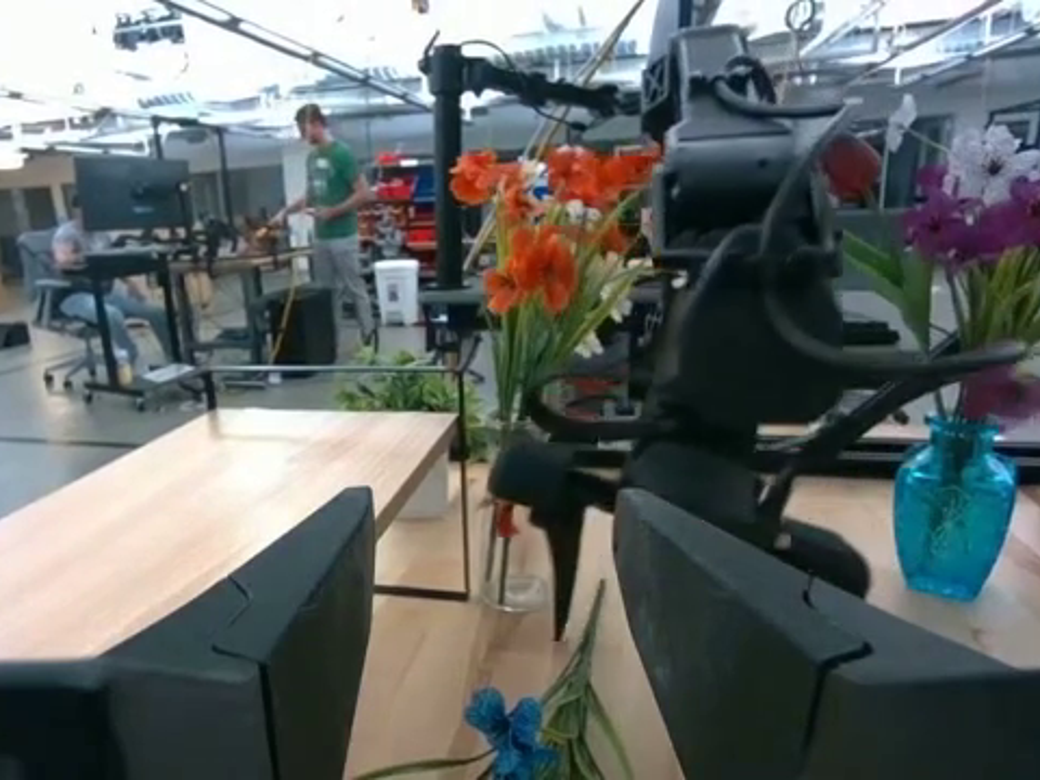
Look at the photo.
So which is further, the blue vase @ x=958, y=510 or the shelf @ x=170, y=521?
The blue vase
